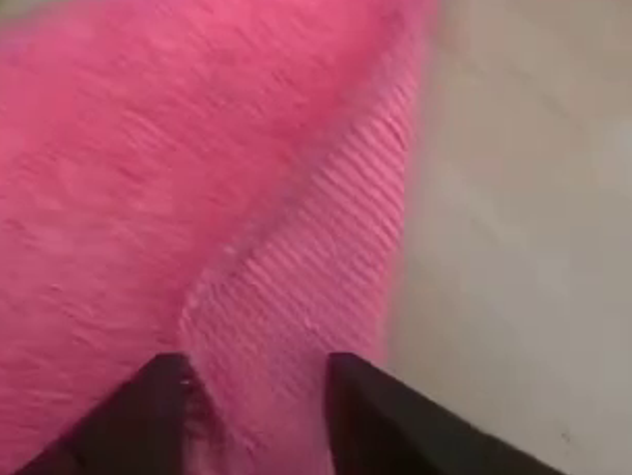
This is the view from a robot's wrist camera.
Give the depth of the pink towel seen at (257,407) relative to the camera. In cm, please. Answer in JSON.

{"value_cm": 11.3}

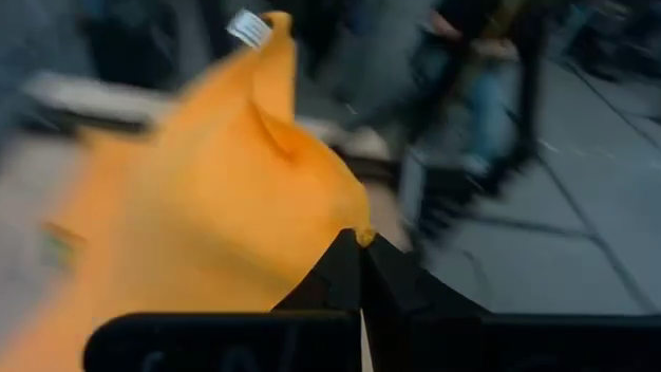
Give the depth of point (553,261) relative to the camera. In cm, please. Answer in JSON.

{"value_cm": 170.7}

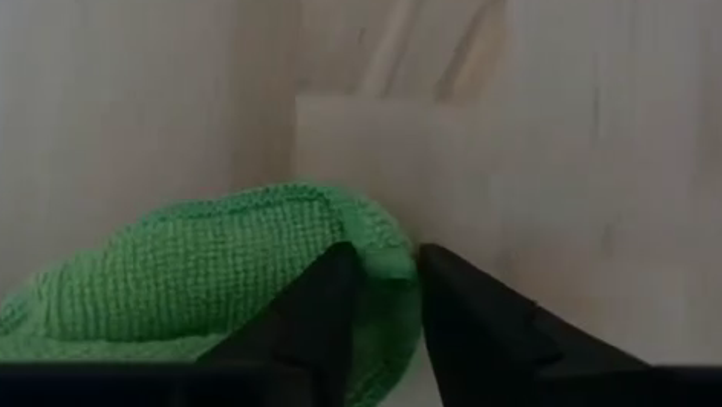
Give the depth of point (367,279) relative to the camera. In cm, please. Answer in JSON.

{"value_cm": 9.6}

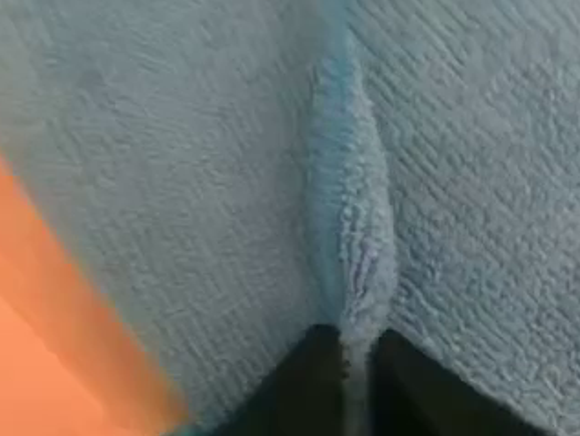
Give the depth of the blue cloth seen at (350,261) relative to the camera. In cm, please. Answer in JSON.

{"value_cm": 10.6}

